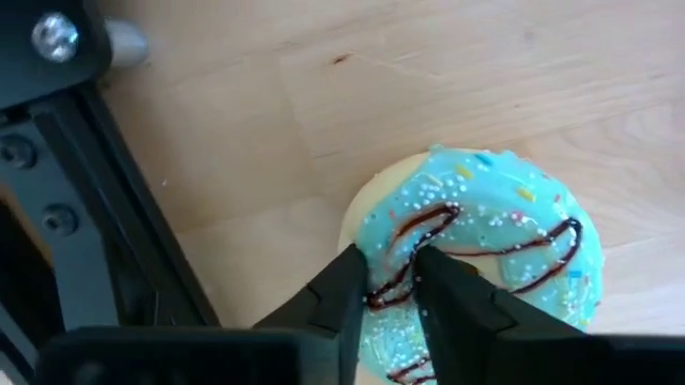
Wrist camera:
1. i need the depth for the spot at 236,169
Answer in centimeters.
Somewhere near 13.1 cm.
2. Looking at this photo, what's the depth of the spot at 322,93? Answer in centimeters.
Looks like 11.7 cm.
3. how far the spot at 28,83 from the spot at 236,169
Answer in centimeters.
It's about 6.3 cm.
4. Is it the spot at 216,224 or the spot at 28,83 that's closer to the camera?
the spot at 28,83
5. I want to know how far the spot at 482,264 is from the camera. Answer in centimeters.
It's about 9.4 cm away.
